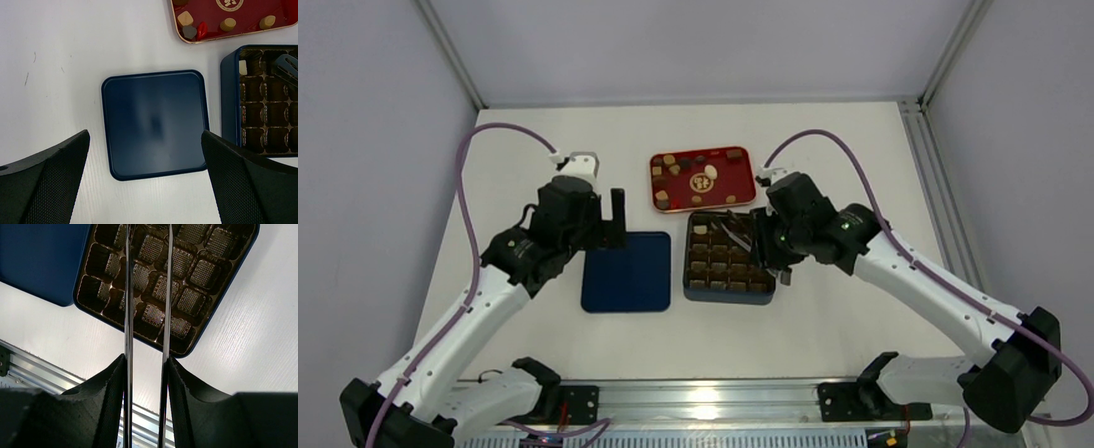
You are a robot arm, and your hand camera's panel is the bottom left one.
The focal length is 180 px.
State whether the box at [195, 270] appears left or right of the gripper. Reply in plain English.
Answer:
Right, that's it.
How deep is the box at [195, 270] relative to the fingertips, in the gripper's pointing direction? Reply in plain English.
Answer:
15.0 cm ahead.
